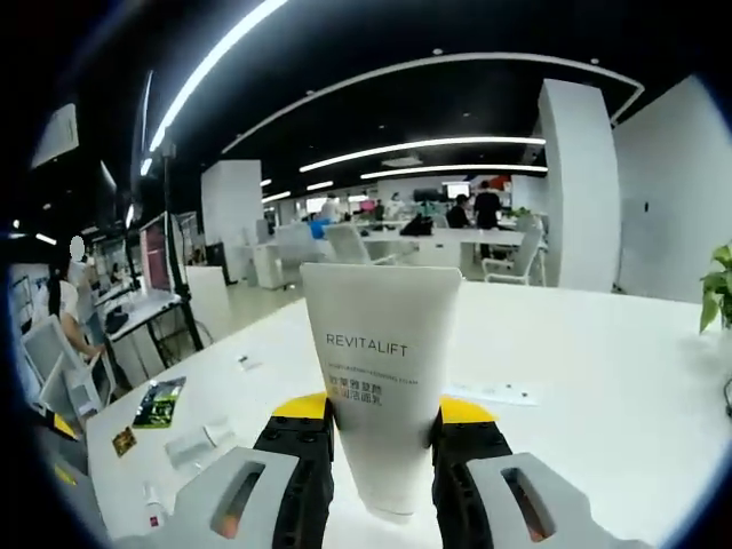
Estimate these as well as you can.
camera depth of the white tube at pixel x=381, y=378: 0.08 metres
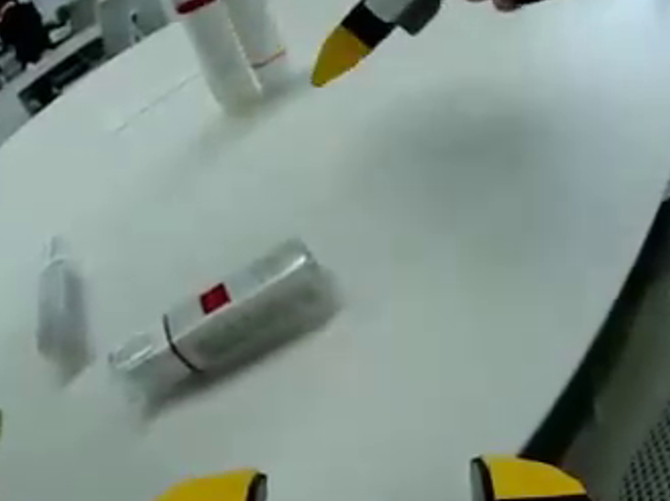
camera depth of the white table at pixel x=520, y=227: 0.22 metres
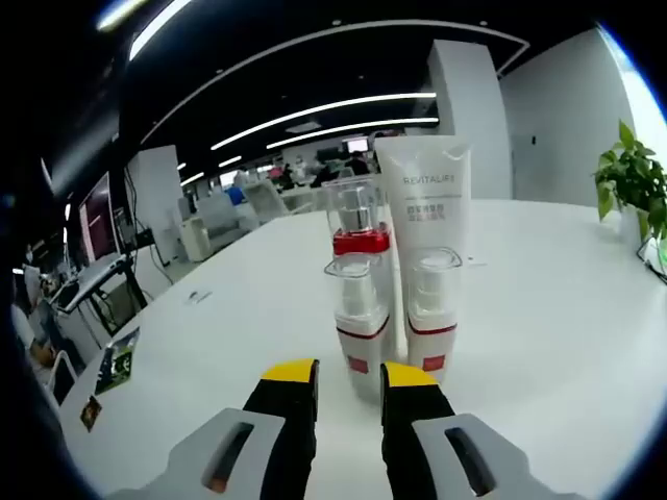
camera depth of the white tube at pixel x=429, y=224: 0.12 metres
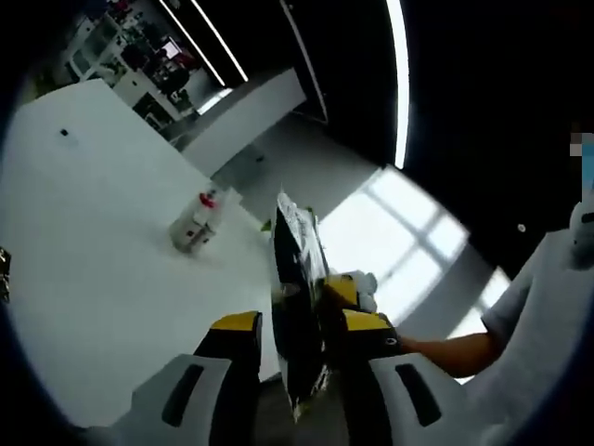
camera depth of the spot at x=152, y=268: 0.27 metres
